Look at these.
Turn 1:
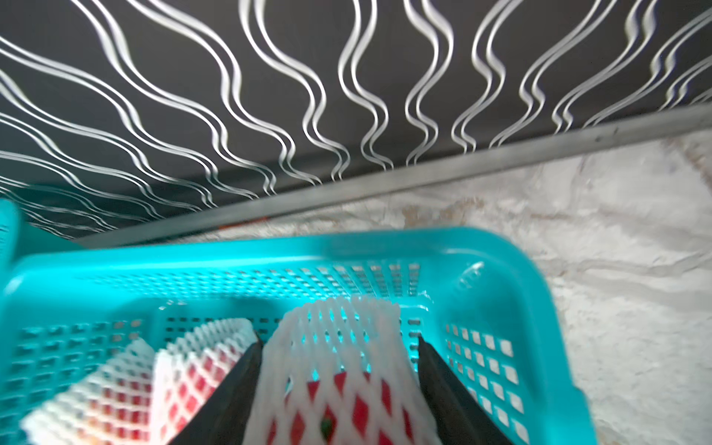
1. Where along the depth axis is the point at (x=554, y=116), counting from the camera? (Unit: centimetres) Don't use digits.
Twenty-one centimetres.
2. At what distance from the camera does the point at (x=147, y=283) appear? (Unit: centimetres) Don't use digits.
Nineteen centimetres.
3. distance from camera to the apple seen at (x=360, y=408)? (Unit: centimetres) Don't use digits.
Eight centimetres.
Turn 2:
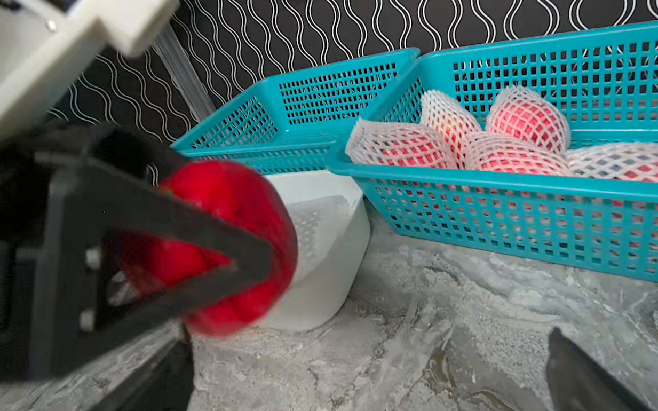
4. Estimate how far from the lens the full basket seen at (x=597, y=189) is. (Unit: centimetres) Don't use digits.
Nineteen centimetres.
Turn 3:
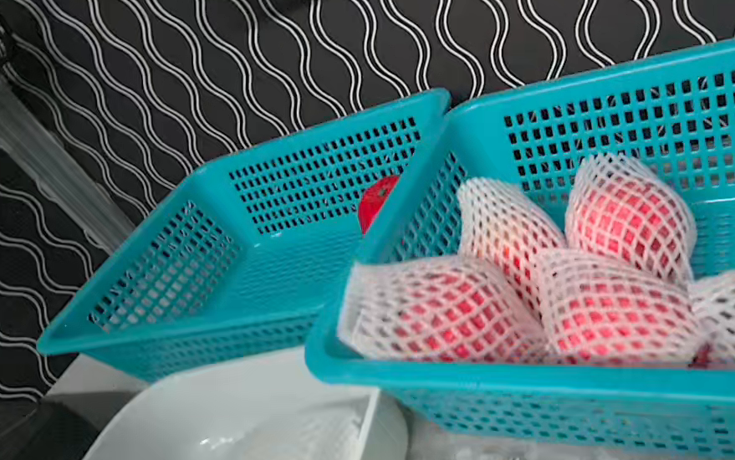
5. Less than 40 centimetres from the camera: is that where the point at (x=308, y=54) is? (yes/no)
No.
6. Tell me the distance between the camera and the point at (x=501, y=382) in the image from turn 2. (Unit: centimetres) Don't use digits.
Twenty-five centimetres.
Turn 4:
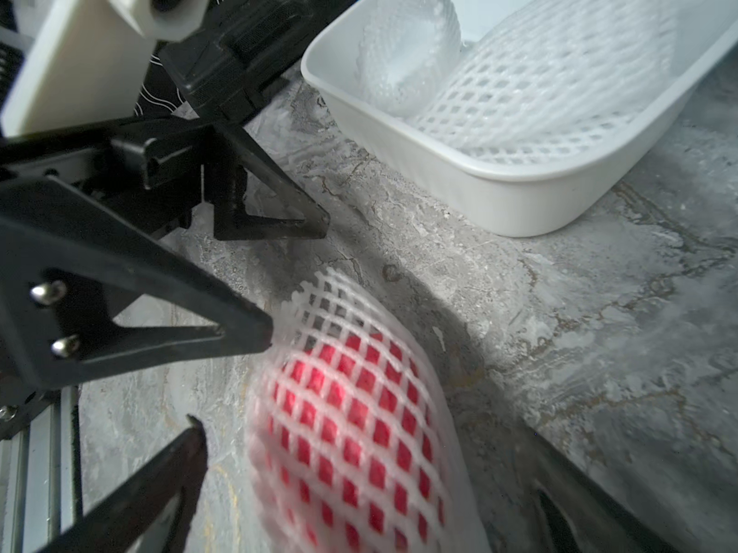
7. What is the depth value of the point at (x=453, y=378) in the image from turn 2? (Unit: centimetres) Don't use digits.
Twenty-six centimetres.
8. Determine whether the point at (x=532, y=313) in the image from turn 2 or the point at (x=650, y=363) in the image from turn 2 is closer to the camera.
The point at (x=650, y=363) in the image from turn 2.
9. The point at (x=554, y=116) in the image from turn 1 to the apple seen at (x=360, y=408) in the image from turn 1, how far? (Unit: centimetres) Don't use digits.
Twenty-five centimetres.
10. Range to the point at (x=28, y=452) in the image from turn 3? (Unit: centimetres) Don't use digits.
Fifty-three centimetres.
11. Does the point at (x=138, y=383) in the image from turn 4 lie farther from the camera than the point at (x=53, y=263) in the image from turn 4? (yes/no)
Yes.
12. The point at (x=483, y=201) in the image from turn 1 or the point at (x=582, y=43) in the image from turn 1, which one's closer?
The point at (x=582, y=43) in the image from turn 1.
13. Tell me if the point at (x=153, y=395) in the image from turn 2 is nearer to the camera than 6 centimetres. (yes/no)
No.
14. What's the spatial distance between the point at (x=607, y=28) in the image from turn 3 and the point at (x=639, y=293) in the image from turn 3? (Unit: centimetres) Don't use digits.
Twenty-seven centimetres.
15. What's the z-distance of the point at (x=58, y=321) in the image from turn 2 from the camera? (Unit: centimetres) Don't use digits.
Twelve centimetres.
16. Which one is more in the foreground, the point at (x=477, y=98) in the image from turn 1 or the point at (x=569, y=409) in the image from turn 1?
The point at (x=569, y=409) in the image from turn 1.
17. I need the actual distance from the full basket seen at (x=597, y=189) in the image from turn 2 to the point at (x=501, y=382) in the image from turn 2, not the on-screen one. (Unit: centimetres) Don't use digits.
Fourteen centimetres.
